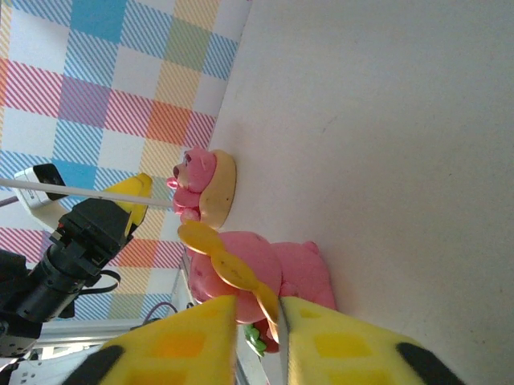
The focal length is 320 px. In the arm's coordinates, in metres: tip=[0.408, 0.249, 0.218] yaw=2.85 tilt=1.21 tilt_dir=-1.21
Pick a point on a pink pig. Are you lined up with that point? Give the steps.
Pink pig: pixel (193, 174)
Spot straight below the gripper: (359, 312)
Offset right in the picture ≈ -0.108 m
Offset up in the picture ≈ 0.093 m
Picture right, in the arm's axes = (cos(yaw), sin(yaw)) = (cos(2.85), sin(2.85)) = (-0.958, 0.287)
Picture up, in the arm's axes = (-sin(yaw), cos(yaw)) = (-0.287, -0.958)
Move = offset right * picture right + offset up * picture up = -0.108 * (-0.958, 0.287) + 0.093 * (-0.287, -0.958) = (0.077, -0.120) m
Target = tip + move = (0.408, 0.249) + (0.077, -0.120) = (0.485, 0.129) m
Distance to move = sqrt(0.077^2 + (-0.120)^2) = 0.143 m
Lined up (within 0.02 m)? 0.143 >= 0.02, so no
